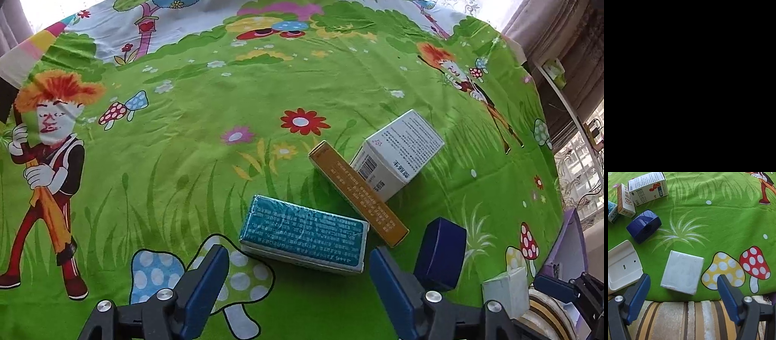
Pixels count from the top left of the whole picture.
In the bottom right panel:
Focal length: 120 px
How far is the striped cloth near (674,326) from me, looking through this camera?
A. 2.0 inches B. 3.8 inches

B.

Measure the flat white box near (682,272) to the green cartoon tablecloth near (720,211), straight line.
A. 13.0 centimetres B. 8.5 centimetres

A.

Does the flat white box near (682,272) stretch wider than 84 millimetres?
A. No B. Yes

A.

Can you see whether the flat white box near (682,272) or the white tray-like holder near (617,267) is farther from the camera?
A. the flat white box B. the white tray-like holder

B.

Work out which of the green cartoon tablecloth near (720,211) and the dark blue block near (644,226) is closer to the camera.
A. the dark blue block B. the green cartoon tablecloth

A.

